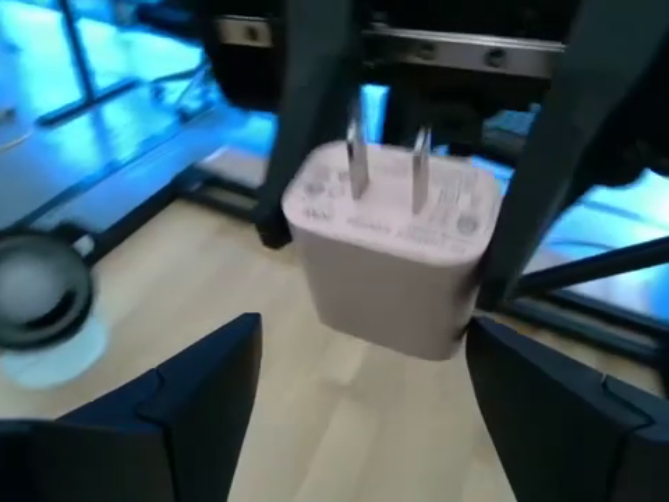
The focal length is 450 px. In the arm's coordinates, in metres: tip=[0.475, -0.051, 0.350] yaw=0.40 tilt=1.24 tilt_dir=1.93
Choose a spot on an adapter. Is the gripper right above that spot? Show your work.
Adapter: pixel (395, 251)
Spot straight below the gripper: (362, 334)
Gap right in the image ~ 0.002 m
Gap up in the image ~ -0.004 m
Image right, in the arm's axes = (cos(yaw), sin(yaw)) = (cos(0.40), sin(0.40)) = (0.921, 0.389)
Image up, in the arm's axes = (-sin(yaw), cos(yaw)) = (-0.389, 0.921)
Move = gap right * image right + gap up * image up = 0.002 * (0.921, 0.389) + (-0.004) * (-0.389, 0.921) = (0.003, -0.003) m
Target = tip + move = (0.475, -0.051) + (0.003, -0.003) = (0.478, -0.054) m
Length of the move = sqrt(0.003**2 + (-0.003)**2) = 0.004 m
Lined up (within 0.02 m)? 0.004 < 0.02, so yes
